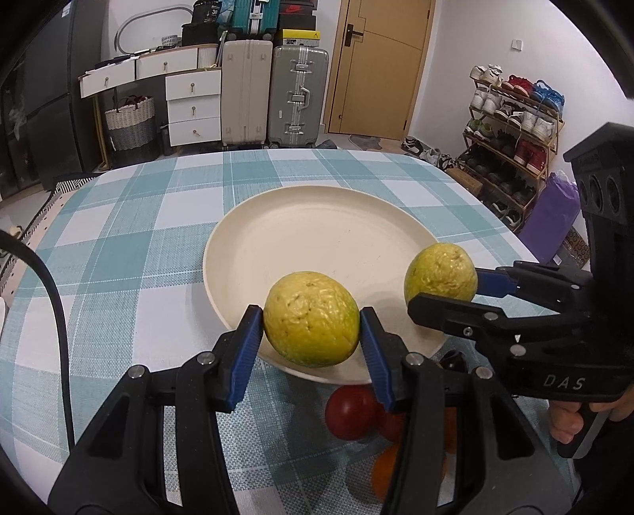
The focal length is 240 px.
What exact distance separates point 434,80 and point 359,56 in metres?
0.86

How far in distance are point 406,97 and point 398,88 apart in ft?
0.45

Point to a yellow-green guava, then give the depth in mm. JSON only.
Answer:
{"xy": [311, 319], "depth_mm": 107}

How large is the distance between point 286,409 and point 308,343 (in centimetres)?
6.8

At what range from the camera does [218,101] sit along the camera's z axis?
1360 mm

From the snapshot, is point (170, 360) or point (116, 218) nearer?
point (170, 360)

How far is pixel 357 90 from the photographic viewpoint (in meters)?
1.94

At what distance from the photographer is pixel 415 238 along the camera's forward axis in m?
0.25

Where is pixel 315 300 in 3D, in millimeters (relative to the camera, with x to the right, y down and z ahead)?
(2, 24, 111)

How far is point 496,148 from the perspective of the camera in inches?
50.85

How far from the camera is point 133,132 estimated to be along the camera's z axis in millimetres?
1238

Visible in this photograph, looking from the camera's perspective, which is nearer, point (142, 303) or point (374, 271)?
point (142, 303)

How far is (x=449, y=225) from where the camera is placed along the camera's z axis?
32.2cm

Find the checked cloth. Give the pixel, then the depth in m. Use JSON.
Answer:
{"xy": [118, 245], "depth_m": 0.211}

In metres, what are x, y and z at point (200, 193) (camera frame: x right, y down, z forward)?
(-0.149, -0.074, 0.300)

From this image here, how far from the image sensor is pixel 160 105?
130.5cm

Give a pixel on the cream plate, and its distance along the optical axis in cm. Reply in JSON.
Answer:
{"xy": [317, 237], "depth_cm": 25.2}

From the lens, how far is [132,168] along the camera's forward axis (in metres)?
0.35

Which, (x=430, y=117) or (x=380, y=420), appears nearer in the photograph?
(x=380, y=420)

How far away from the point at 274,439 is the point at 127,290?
0.577 ft

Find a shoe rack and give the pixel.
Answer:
(510,131)
